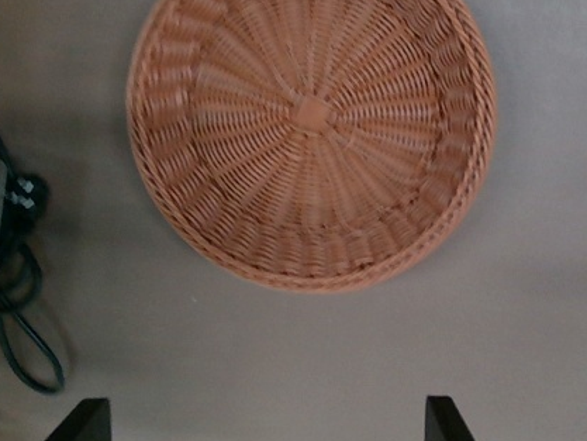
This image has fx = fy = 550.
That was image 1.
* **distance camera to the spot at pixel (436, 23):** 41.0 cm
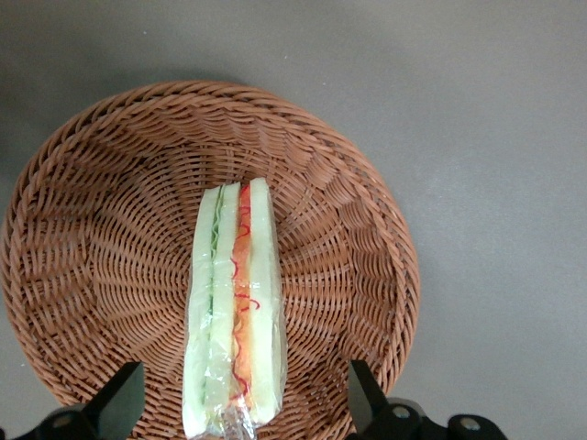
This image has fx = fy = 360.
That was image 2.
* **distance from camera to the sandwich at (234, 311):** 19.9 cm
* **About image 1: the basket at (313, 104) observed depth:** 46.6 cm
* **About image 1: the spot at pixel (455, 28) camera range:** 39.4 cm
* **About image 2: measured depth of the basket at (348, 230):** 27.0 cm
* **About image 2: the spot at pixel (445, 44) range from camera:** 25.1 cm
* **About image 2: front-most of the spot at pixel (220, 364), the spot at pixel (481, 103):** the spot at pixel (220, 364)
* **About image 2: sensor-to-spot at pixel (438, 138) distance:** 26.6 cm
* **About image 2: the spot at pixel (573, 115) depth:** 25.8 cm
